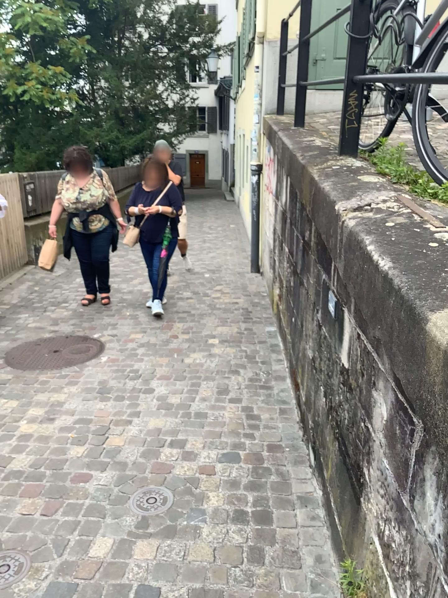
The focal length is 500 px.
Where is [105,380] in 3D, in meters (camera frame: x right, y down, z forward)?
(-0.78, 0.59, 3.31)

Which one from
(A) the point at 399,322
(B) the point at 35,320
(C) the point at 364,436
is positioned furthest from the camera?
(B) the point at 35,320

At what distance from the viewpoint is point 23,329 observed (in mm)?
4434

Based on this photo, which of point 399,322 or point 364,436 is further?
point 364,436

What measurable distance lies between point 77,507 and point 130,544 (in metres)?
0.35

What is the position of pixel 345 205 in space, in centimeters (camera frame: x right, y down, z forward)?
(34, -24, 137)

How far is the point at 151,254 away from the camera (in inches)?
182

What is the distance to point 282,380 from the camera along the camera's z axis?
3.29 metres

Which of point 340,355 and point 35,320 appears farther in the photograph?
point 35,320

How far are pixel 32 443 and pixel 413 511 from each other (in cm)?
211

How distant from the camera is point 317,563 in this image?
1.77 metres

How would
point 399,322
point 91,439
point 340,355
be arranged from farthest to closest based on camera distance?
1. point 91,439
2. point 340,355
3. point 399,322

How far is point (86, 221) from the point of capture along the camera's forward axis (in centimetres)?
477

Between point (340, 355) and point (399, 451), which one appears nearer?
point (399, 451)

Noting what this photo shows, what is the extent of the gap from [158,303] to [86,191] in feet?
4.16

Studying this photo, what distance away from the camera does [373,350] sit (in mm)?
1254

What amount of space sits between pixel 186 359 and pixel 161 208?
5.23 feet

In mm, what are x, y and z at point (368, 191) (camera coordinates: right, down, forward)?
(426, -295, 1457)

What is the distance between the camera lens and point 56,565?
1785 millimetres

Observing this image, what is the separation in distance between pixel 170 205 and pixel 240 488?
2.99m

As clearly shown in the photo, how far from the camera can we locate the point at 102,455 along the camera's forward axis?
2459mm

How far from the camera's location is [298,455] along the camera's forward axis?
242 centimetres

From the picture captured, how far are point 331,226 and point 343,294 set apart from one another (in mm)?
229
